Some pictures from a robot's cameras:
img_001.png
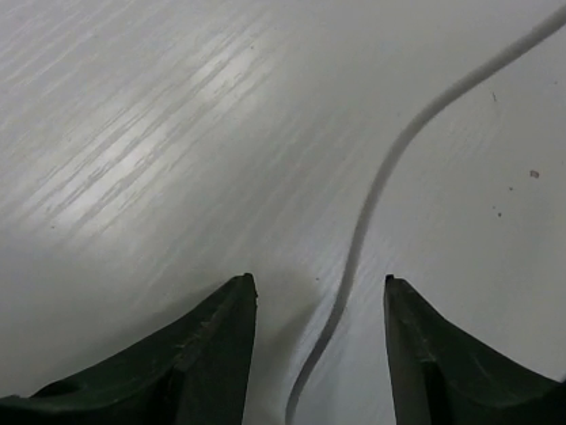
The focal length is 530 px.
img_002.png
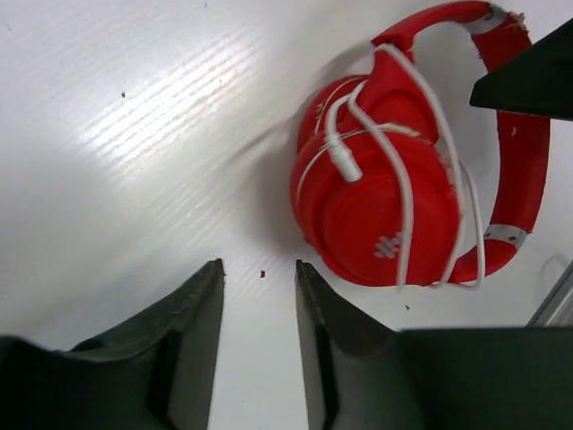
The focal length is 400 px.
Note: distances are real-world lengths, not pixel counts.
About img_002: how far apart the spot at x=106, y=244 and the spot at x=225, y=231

around 0.061 metres

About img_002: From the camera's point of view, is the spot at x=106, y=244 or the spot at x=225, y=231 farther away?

the spot at x=225, y=231

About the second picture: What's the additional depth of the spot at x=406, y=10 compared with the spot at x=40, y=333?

around 0.087 metres

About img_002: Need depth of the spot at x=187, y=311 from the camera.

around 0.093 metres

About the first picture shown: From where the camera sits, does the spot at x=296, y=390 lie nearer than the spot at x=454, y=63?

yes

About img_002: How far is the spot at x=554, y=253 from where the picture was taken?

around 0.381 metres

